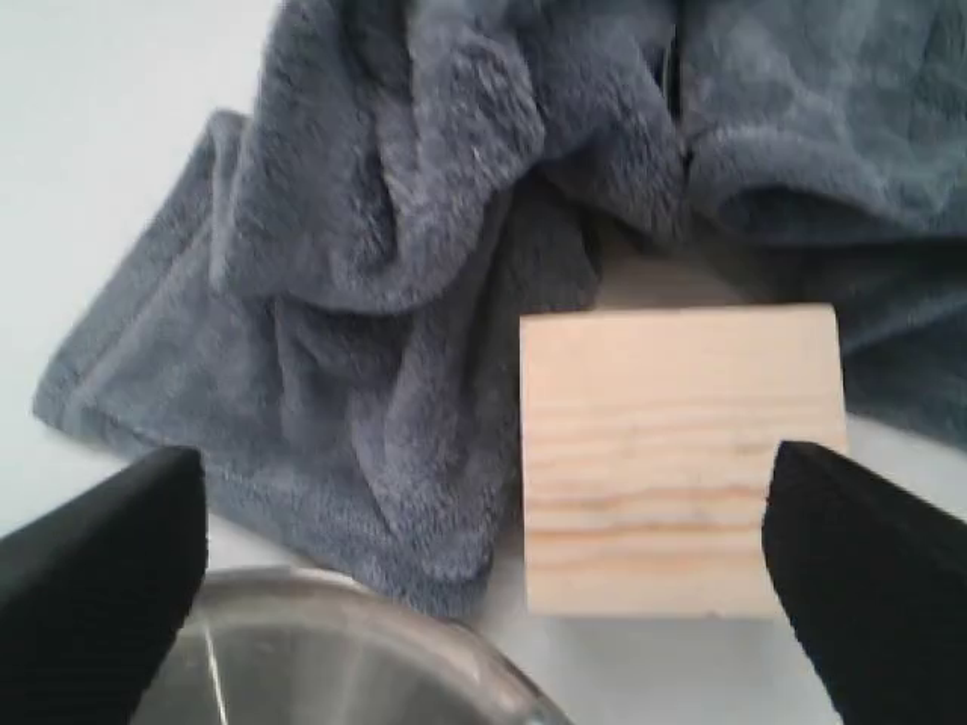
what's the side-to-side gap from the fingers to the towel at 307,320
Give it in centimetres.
6.1 to the left
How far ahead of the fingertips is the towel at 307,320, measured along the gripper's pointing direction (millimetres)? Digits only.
139
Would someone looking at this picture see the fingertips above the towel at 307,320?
no
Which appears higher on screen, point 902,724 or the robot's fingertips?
the robot's fingertips
